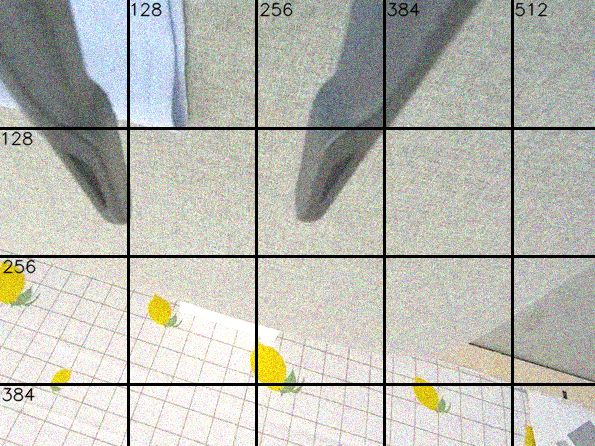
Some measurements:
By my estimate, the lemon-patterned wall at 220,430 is 73.3 centimetres from the camera.
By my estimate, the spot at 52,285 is 80.0 centimetres from the camera.
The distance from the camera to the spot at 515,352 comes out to 98.5 centimetres.
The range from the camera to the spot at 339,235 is 27.1 centimetres.
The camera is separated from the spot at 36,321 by 75.1 centimetres.
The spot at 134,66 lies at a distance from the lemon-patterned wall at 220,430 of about 70.3 centimetres.
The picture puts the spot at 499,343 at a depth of 97.2 centimetres.
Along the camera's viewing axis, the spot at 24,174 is 26.8 centimetres out.
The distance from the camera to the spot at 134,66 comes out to 18.8 centimetres.
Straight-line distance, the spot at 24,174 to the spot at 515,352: 101.9 centimetres.
